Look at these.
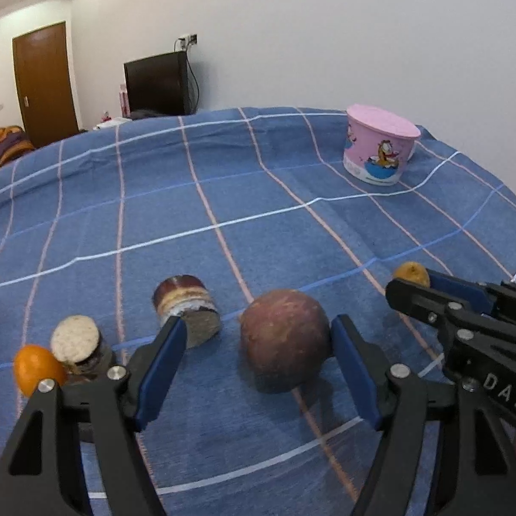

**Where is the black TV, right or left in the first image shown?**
left

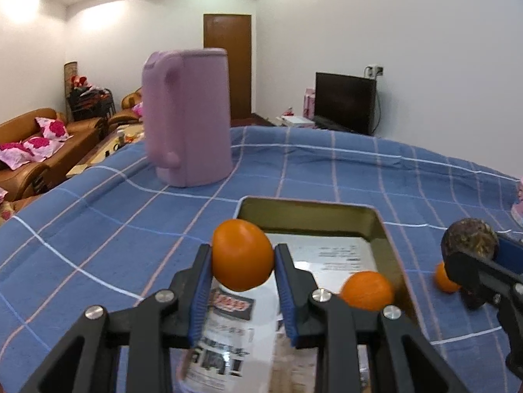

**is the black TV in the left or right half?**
right

